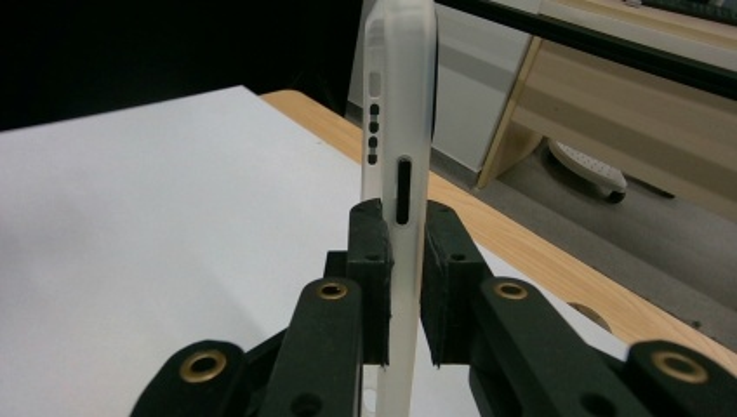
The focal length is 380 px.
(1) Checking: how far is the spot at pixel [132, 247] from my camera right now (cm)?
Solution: 31.3 cm
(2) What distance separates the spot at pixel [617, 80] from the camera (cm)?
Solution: 109.4 cm
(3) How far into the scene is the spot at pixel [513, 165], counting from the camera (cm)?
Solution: 175.0 cm
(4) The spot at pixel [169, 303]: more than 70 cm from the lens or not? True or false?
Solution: False
